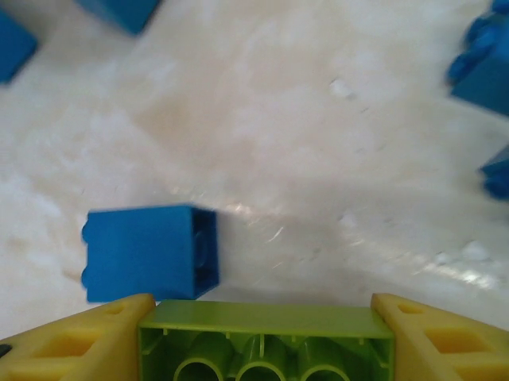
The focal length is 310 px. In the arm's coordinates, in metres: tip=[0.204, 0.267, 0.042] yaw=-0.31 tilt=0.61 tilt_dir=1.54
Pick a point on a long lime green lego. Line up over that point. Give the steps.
Long lime green lego: pixel (266, 341)
Going straight down, the gripper lands at: (256, 311)
Gap right in the image: about 0.005 m
Gap up in the image: about -0.004 m
Image right, in the arm's axes = (cos(yaw), sin(yaw)) = (cos(-0.31), sin(-0.31)) = (0.952, -0.305)
Image up, in the arm's axes = (-sin(yaw), cos(yaw)) = (0.305, 0.952)
Move = gap right * image right + gap up * image up = 0.005 * (0.952, -0.305) + (-0.004) * (0.305, 0.952) = (0.004, -0.005) m
Goal = tip + move = (0.204, 0.267) + (0.004, -0.005) = (0.208, 0.262) m
Distance to move = sqrt(0.004^2 + (-0.005)^2) = 0.006 m
Lined up to begin with (within 0.02 m)? 0.006 < 0.02, so yes
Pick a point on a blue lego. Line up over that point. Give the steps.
Blue lego: pixel (150, 252)
Going straight down, the gripper lands at: (256, 311)
Gap right in the image: about -0.036 m
Gap up in the image: about 0.017 m
Image right, in the arm's axes = (cos(yaw), sin(yaw)) = (cos(-0.31), sin(-0.31)) = (0.952, -0.305)
Image up, in the arm's axes = (-sin(yaw), cos(yaw)) = (0.305, 0.952)
Move = gap right * image right + gap up * image up = -0.036 * (0.952, -0.305) + 0.017 * (0.305, 0.952) = (-0.029, 0.027) m
Goal = tip + move = (0.204, 0.267) + (-0.029, 0.027) = (0.175, 0.294) m
Distance to move = sqrt((-0.029)^2 + 0.027^2) = 0.040 m
Lined up to begin with (within 0.02 m)? 0.040 >= 0.02, so no
